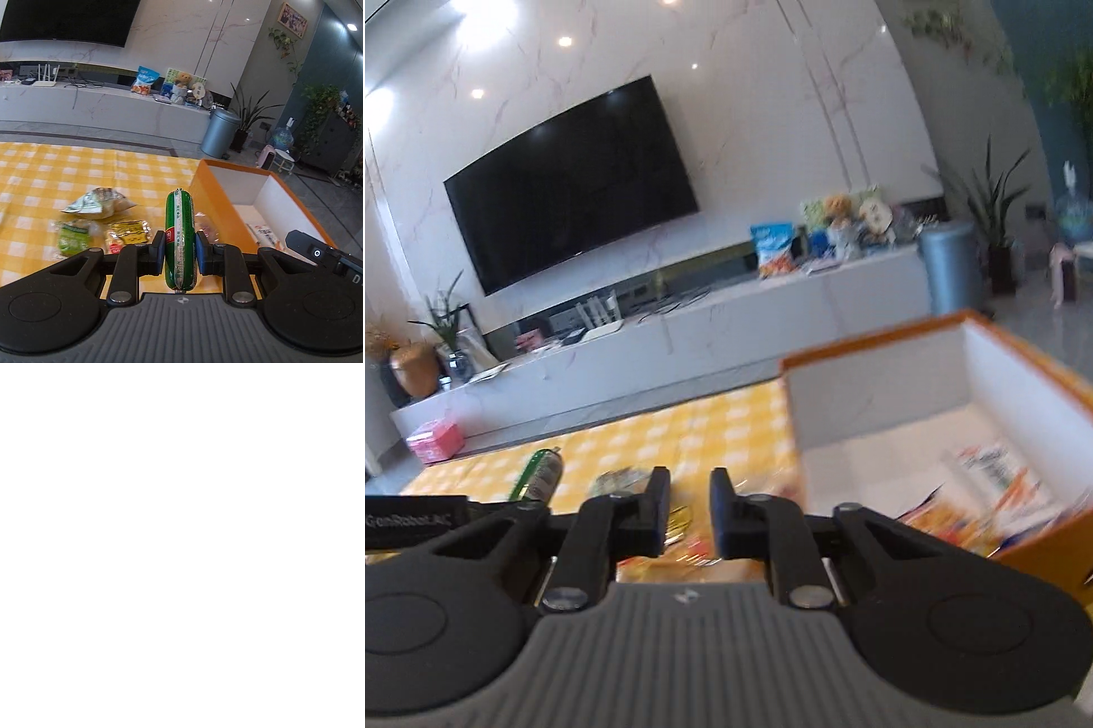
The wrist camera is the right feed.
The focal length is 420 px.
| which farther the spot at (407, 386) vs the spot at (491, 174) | the spot at (407, 386) |
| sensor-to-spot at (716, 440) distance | 1.7 feet |
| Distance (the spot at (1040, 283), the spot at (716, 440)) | 6.3 feet |
